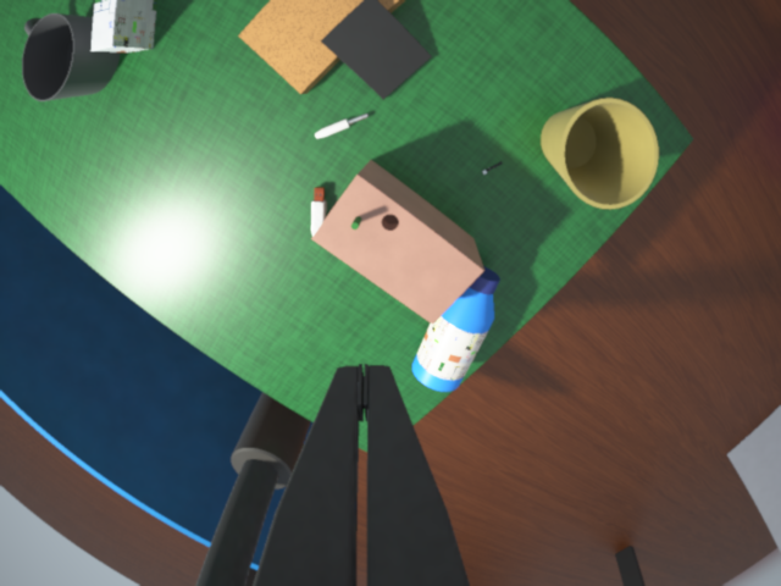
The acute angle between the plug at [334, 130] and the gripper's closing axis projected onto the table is 19 deg.
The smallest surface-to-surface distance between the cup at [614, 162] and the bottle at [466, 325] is 0.101 m.
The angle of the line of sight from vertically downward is 27 deg.
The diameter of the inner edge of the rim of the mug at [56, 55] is 0.082 m.
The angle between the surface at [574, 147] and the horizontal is 0 deg.
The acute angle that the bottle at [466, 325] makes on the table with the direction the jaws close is 70 deg.
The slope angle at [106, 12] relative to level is 0 deg.
